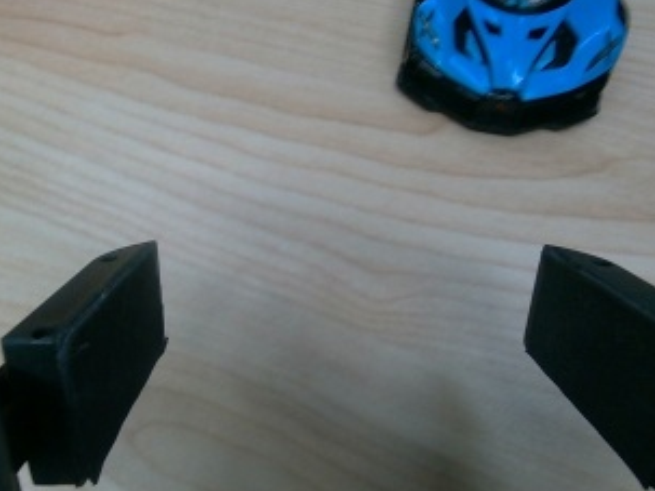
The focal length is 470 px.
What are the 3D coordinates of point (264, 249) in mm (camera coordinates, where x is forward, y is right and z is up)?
(138, -19, -1)

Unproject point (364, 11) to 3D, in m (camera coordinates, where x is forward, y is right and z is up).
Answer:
(0.189, 0.014, 0.093)

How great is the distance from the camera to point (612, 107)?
168mm

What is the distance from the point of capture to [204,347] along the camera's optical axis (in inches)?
4.89

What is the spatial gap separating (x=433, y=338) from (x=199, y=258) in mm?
70

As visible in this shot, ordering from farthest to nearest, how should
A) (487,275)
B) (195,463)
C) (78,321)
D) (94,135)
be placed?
(94,135) > (487,275) > (195,463) > (78,321)

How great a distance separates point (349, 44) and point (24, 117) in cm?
12.2

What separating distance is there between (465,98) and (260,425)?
11.6 centimetres

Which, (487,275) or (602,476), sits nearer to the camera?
(602,476)

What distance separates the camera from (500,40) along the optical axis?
6.05 inches

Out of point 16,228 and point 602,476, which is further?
point 16,228

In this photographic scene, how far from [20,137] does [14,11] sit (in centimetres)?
7.2

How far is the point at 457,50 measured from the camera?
0.153 metres

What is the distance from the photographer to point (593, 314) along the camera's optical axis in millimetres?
80

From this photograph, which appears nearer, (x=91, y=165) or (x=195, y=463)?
(x=195, y=463)

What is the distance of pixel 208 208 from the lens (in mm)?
144

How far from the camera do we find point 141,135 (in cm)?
15.8

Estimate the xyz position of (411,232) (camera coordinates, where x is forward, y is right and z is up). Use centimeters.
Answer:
(14.2, 2.5, 0.4)

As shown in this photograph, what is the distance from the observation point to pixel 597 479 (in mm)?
113

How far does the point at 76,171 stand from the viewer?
0.492ft

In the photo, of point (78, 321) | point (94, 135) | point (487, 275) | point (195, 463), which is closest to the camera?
point (78, 321)

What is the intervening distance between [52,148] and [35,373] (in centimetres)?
12.1

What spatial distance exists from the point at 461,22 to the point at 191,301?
12.3 centimetres
